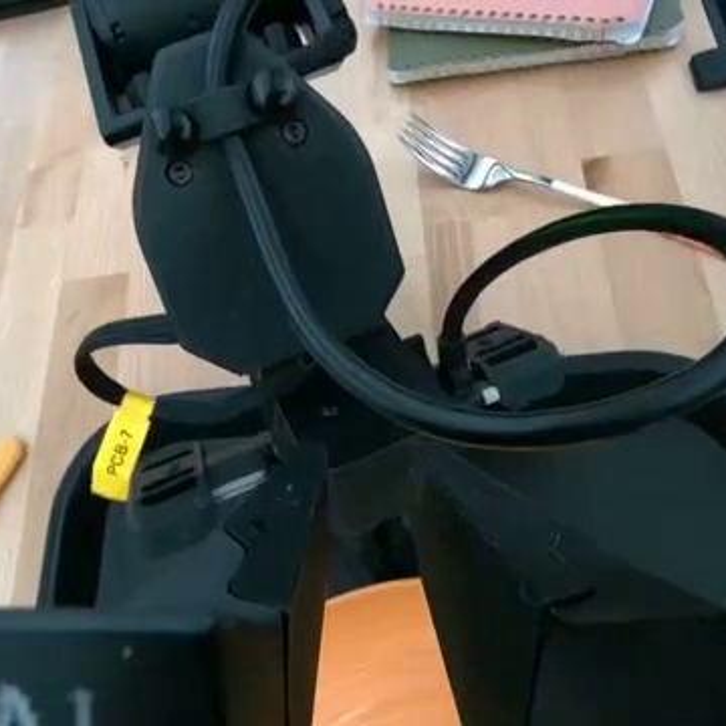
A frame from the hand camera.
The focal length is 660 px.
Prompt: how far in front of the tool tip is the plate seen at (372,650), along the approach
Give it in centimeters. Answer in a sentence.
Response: Measured along the approach axis, the fingertips are short of the plate seen at (372,650) by 12.8 cm.

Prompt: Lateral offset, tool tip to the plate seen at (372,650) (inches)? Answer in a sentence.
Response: The off-center distance of the plate seen at (372,650) from the gripper centerline is 0.6 in right.

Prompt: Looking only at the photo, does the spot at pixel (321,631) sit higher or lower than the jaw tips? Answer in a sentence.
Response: In the photo, the spot at pixel (321,631) appears lower than the jaw tips.

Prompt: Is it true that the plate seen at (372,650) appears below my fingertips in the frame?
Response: Yes.

